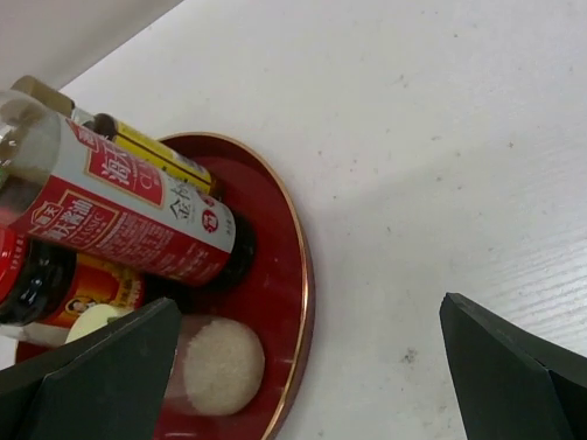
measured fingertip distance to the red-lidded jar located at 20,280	18.5 centimeters
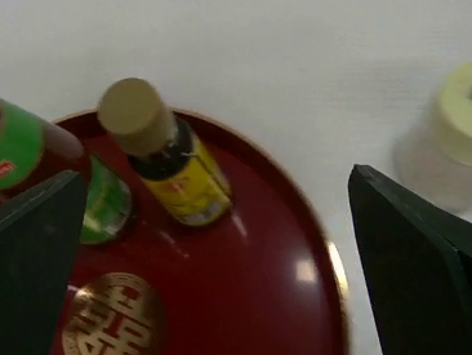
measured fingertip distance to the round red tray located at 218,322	20.6 centimeters
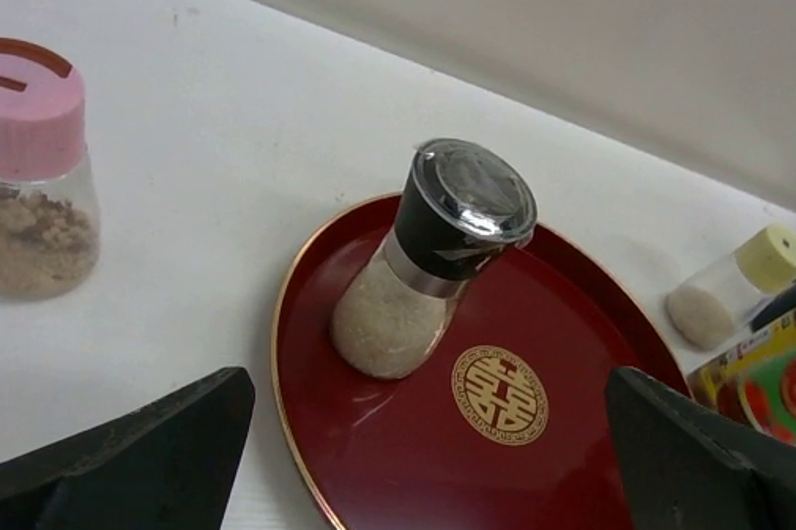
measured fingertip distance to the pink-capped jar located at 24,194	20.6 centimeters
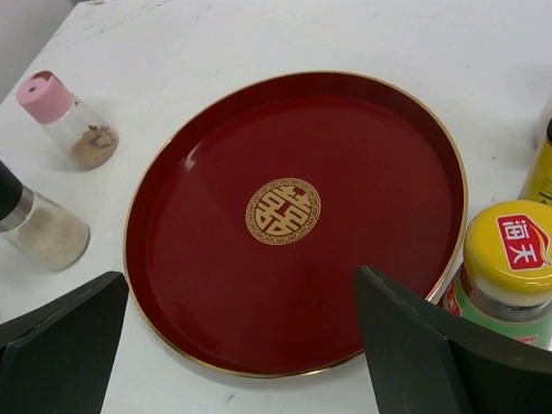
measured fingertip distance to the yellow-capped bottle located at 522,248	9.0 centimeters
